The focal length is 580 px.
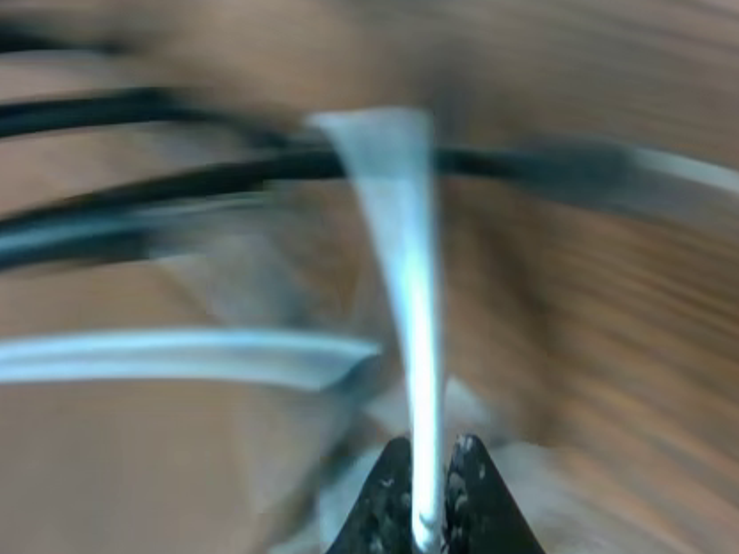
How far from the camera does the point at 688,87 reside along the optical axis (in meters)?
0.235

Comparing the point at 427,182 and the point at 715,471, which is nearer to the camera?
the point at 715,471

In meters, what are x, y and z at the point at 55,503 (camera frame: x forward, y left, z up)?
(0.327, 0.170, -0.124)

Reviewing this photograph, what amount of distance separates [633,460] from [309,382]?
0.147 meters

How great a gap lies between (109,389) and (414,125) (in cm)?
22.1

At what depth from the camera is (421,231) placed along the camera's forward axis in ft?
0.893

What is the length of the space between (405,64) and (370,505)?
27.5 centimetres

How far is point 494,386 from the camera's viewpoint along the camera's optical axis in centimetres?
23.4

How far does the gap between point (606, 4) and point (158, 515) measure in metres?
0.331

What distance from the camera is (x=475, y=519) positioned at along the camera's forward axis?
0.070 m

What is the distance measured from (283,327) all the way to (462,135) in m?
0.129

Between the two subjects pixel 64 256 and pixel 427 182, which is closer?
pixel 427 182

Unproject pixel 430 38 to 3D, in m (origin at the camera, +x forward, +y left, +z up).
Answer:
(0.305, -0.033, 0.126)

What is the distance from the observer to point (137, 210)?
360 mm

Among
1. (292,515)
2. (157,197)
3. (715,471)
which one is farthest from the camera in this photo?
(157,197)

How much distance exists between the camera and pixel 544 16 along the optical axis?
279mm

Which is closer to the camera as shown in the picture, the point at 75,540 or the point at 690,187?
the point at 690,187

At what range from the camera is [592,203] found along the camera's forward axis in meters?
0.239

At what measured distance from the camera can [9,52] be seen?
1.569 feet

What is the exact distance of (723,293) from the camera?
0.673ft

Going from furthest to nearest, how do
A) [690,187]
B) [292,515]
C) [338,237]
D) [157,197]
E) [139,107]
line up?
[139,107]
[157,197]
[338,237]
[292,515]
[690,187]

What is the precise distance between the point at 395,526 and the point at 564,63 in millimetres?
252

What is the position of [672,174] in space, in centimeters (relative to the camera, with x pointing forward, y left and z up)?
(22.7, -12.5, 4.2)
